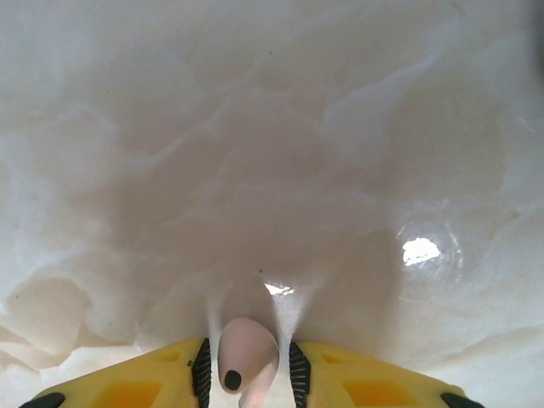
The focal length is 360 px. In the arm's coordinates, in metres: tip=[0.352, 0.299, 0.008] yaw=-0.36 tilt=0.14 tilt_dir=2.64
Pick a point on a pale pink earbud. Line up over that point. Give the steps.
Pale pink earbud: pixel (244, 362)
Going straight down, the gripper lands at: (254, 355)
Gap right in the image ≈ -0.001 m
Gap up in the image ≈ 0.007 m
Image right, in the arm's axes = (cos(yaw), sin(yaw)) = (cos(-0.36), sin(-0.36)) = (0.936, -0.352)
Image up, in the arm's axes = (-sin(yaw), cos(yaw)) = (0.352, 0.936)
Move = gap right × image right + gap up × image up = -0.001 × (0.936, -0.352) + 0.007 × (0.352, 0.936) = (0.002, 0.007) m
Goal = tip + move = (0.352, 0.299) + (0.002, 0.007) = (0.354, 0.306) m
Length of the move = √(0.002² + 0.007²) = 0.007 m
Lined up before moving (within 0.02 m)? 0.007 < 0.02, so yes
